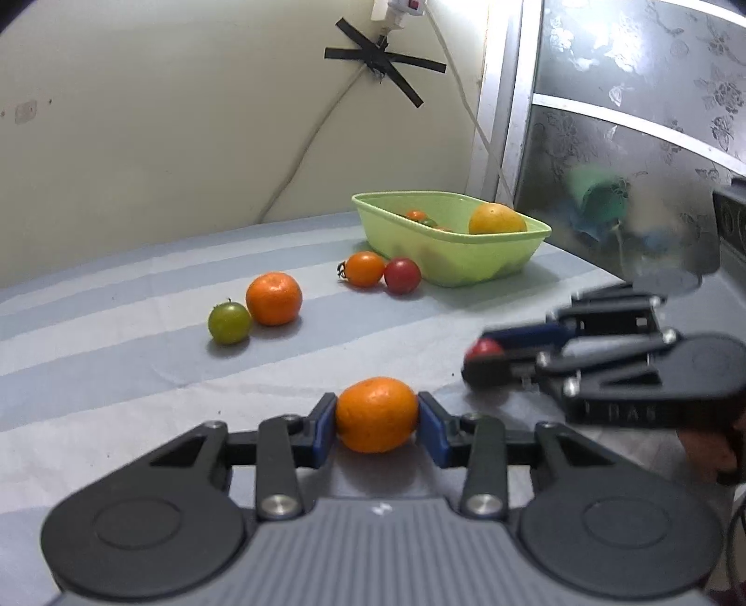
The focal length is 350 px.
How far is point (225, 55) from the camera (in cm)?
30.5
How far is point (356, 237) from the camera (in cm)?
40.3
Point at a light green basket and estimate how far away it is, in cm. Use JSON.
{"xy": [449, 259], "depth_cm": 27.3}
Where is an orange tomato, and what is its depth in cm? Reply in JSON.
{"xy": [363, 268], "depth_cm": 27.4}
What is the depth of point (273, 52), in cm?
33.7
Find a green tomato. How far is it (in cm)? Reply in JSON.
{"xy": [229, 322], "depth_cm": 19.2}
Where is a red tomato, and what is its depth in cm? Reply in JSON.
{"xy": [402, 276], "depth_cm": 26.8}
